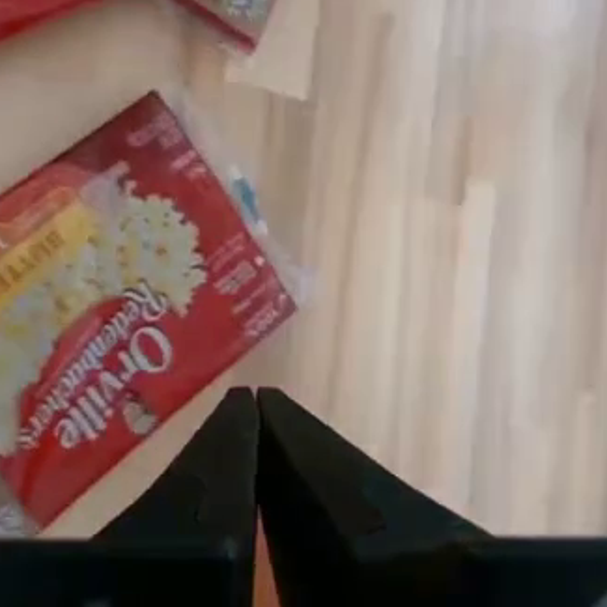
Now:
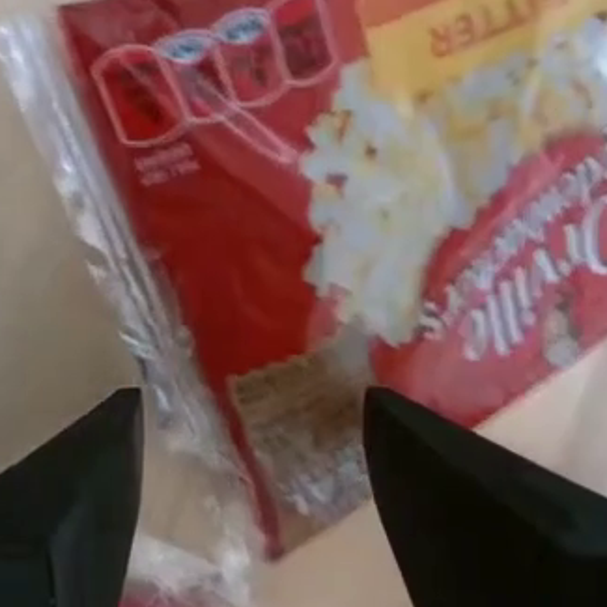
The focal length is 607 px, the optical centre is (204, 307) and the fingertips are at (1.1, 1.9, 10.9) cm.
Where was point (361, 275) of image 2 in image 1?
out of view
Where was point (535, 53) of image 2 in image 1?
[47, 278]
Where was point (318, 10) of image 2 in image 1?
out of view
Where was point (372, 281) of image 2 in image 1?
out of view
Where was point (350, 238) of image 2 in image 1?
out of view
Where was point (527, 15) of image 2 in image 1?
[35, 262]
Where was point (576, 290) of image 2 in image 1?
[140, 386]
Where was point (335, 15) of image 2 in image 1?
out of view
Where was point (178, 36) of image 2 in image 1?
out of view
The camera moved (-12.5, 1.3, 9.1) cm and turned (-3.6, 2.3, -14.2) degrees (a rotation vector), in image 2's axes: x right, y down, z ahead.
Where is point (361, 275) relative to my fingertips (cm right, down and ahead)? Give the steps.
In image 1: out of view, so can't triangulate
Depth ≈ 11.0 cm
Right of the camera = (x - centre x) * depth / focal length = (361 - 204) * 11.0 / 607 = 2.8 cm
Down from the camera = (y - centre y) * depth / focal length = (275 - 307) * 11.0 / 607 = -0.6 cm
From the fingertips = (right, down, depth) - fingertips = (2.8, -0.6, 11.0) - (1.1, 1.9, 10.9) = (1.7, -2.5, 0.1) cm
Would the fingertips close on that exact spot? no
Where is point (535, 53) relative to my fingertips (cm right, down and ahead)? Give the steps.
In image 1: (47, 278)
Lens distortion: small
Without the rotation = (47, 278) rotated by (3.6, -2.3, 14.2) degrees = (37, 198)
Parallax in x = 37 - 535 = -498 px
Pixels from centre = 37 - 204 = -167 px
Depth = (focal length * move right - pixels from centre * move ahead) / parallax = (607 * (-12.5) - (-167) * 9.1) / (-498) = (-7587.5 - (-1519.7)) / (-498) = -6067.8 / (-498) = 12.2 cm
Right of the camera = (x - centre x) * depth / focal length = (535 - 204) * 12.2 / 607 = 6.7 cm
Down from the camera = (y - centre y) * depth / focal length = (53 - 307) * 12.2 / 607 = -5.1 cm
From the fingertips = (right, down, depth) - fingertips = (6.7, -5.1, 12.2) - (1.1, 1.9, 10.9) = (5.6, -7.0, 1.3) cm
Would the fingertips close on that exact spot? no
